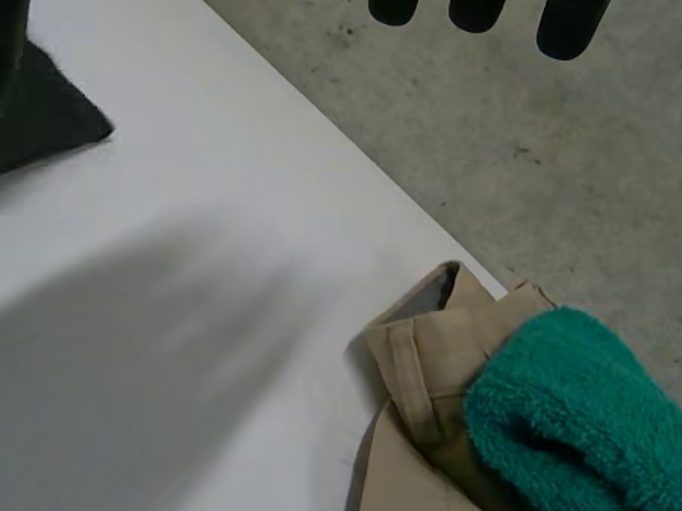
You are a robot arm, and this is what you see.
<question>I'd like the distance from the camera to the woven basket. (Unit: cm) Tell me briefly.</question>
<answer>I don't see the woven basket anywhere in the frame.</answer>
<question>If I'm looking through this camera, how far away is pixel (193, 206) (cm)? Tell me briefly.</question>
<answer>Somewhere near 31.6 cm.</answer>
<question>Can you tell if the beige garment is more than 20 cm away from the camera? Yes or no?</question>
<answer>Yes</answer>
